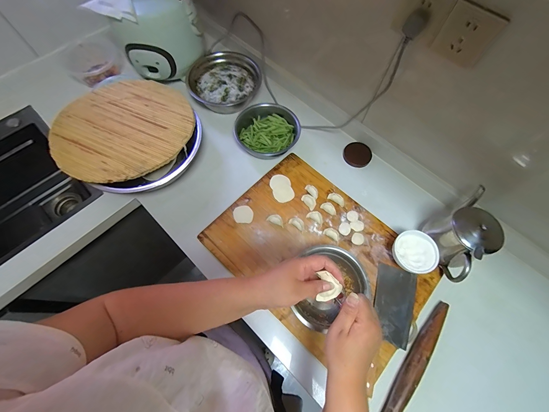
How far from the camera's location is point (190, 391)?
25.5 cm

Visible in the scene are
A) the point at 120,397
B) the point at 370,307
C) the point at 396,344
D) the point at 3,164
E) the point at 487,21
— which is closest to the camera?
the point at 120,397

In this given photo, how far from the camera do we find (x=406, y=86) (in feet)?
2.674

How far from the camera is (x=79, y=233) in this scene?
2.072ft

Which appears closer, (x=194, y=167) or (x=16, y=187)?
(x=194, y=167)

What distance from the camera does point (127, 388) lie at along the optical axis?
215 mm

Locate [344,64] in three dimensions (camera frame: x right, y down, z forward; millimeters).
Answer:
(247, -499, 878)

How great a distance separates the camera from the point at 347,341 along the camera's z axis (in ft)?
1.031

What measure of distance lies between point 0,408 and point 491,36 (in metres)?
0.731

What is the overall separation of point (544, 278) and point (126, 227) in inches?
47.19

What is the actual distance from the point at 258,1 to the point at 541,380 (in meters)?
1.500

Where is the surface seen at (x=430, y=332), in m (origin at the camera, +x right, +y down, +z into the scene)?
(0.341, 0.278, 0.547)

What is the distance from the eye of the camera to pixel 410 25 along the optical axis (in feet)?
1.546

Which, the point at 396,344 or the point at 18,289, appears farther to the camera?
the point at 18,289

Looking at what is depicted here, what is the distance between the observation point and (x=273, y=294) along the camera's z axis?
12.73 inches

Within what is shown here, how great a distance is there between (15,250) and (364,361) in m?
0.810

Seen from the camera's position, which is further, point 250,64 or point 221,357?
point 250,64

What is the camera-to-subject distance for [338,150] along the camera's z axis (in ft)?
2.486

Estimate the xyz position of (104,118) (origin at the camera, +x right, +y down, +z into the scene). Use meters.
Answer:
(-0.449, -0.230, 0.659)

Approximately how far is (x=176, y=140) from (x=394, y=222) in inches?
24.12

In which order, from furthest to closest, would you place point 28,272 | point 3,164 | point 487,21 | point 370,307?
point 3,164
point 28,272
point 487,21
point 370,307

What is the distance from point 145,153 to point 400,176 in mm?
689

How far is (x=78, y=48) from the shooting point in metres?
0.831
